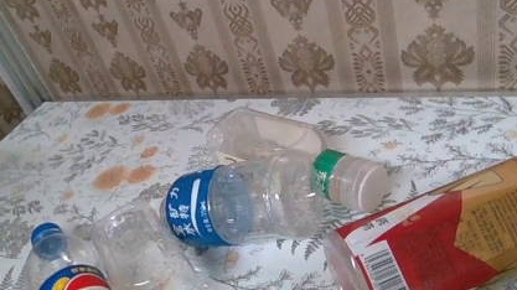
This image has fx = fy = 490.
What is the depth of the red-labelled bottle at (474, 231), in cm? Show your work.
True size: about 5.9 cm
Endpoints: (454, 182), (493, 279)
Size in pixels = sqrt((493 - 454)^2 + (279 - 182)^2) = 105 px
Distance = focal length * true size / size in pixels = 490 * 5.9 / 105 = 27.5 cm
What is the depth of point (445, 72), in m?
0.495
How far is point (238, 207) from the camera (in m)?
0.379
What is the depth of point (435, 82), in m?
0.507
